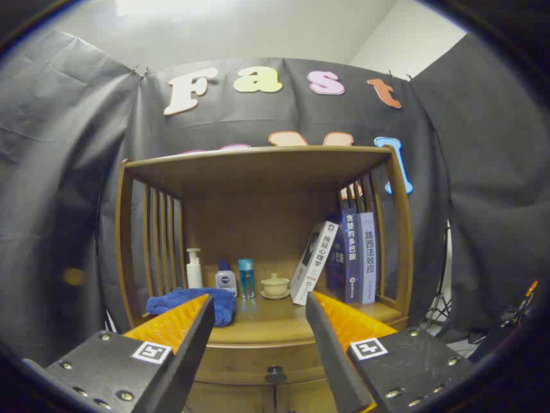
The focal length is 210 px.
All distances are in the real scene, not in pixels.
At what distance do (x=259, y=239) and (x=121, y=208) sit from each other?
1.436 feet

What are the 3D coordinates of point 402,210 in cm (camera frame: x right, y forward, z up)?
(25.1, 35.8, -0.7)

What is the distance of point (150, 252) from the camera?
1.333 feet

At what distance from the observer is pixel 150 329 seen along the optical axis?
7.4 cm

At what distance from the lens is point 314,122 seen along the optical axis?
0.839m

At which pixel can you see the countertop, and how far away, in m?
(269, 325), 0.362 m

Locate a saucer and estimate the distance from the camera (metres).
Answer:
[276, 298], 0.530 metres

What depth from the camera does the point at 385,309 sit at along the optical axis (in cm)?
35.7

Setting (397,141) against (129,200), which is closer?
(129,200)

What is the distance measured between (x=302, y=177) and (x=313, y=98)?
615 mm

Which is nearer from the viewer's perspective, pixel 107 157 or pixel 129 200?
pixel 129 200

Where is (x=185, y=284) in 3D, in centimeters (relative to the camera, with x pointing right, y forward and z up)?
(-27.2, 55.8, -27.3)

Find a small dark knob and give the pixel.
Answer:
(274,376)

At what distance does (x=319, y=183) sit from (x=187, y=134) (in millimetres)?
594

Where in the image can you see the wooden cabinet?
(263, 168)

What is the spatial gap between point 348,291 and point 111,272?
31.24 inches

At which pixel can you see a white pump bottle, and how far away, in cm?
(193,268), 54.8 cm

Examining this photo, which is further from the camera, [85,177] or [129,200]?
[85,177]

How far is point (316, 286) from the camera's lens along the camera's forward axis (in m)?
0.620

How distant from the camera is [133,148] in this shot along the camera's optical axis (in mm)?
709

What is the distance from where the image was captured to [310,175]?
519 millimetres

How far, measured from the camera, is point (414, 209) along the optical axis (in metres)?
0.787

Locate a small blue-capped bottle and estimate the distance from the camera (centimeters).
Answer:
[226, 279], 56.5 centimeters
